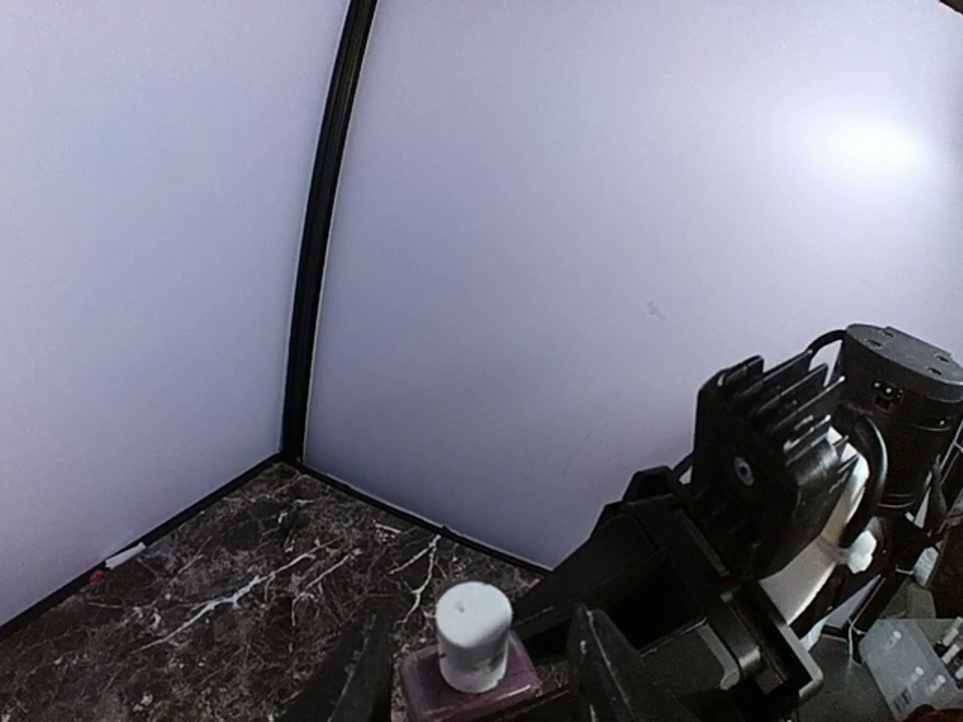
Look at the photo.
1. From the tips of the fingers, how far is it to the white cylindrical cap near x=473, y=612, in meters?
0.006 m
